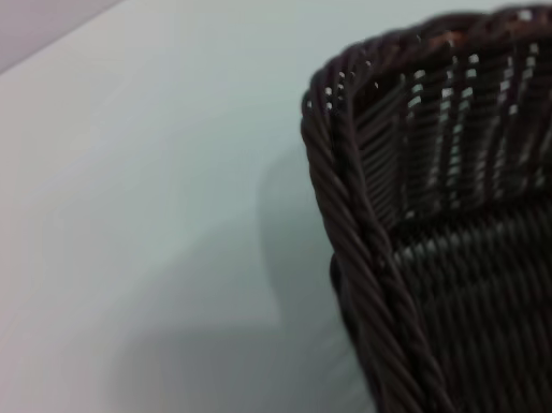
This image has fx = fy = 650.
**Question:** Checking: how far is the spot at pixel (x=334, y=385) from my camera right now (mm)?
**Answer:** Roughly 384 mm

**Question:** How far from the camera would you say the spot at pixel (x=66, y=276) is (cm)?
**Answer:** Roughly 42.8 cm

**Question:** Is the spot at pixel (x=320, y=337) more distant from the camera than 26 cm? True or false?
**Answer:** True

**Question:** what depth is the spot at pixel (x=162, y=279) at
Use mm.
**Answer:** Roughly 420 mm

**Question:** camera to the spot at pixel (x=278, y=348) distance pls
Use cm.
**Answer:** Roughly 39.5 cm

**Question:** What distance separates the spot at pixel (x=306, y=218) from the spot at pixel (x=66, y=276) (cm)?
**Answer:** Roughly 16.0 cm

